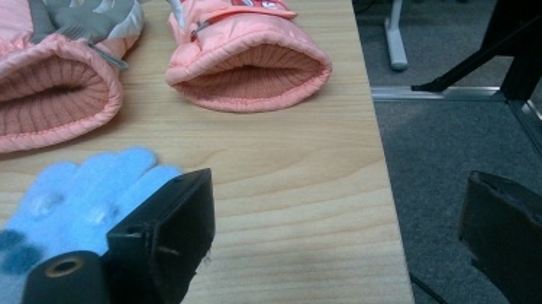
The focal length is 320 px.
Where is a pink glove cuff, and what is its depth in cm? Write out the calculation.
Position in the image: (58, 86)
Opposite edges: (38, 45), (66, 140)
Size in pixels = √((66 − 38)² + (140 − 45)²) = 99 px
Real size ≈ 5.0 cm
Distance = focal length × real size / size in pixels = 320 × 5.0 / 99 = 16.2 cm
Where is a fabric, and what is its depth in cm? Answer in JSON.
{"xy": [80, 197], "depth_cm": 14.9}
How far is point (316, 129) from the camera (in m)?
0.188
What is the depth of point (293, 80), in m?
0.199
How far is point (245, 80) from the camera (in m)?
0.199
